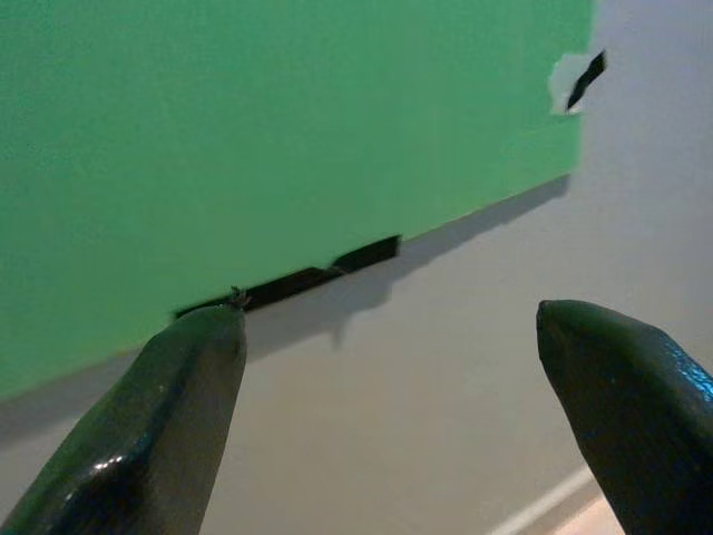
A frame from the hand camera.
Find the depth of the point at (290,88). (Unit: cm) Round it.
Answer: 28 centimeters
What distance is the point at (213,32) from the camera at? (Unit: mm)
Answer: 246 millimeters
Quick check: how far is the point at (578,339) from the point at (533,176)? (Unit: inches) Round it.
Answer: 14 inches
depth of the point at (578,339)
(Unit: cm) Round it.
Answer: 8 centimeters
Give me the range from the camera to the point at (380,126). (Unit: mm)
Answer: 315 millimeters
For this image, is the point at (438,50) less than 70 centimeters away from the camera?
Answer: yes
